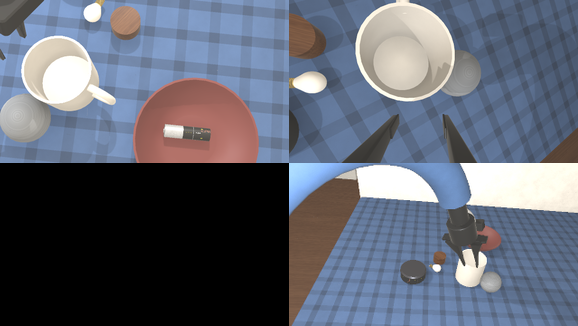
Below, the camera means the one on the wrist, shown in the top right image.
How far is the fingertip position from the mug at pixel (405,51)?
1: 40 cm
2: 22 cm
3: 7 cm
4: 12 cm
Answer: 4
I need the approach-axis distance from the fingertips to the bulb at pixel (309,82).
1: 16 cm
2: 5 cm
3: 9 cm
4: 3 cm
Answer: 2
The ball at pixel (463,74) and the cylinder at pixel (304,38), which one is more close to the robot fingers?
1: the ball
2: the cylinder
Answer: 1
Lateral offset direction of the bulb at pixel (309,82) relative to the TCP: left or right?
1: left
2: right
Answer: 1
